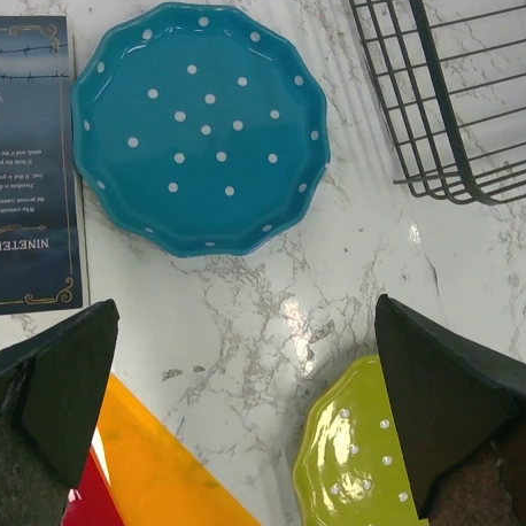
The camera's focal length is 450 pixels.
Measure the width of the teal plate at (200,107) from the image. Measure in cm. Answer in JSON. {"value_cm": 19.0}
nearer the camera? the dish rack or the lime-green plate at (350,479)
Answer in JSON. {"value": "lime-green plate"}
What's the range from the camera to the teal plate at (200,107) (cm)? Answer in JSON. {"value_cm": 35.3}
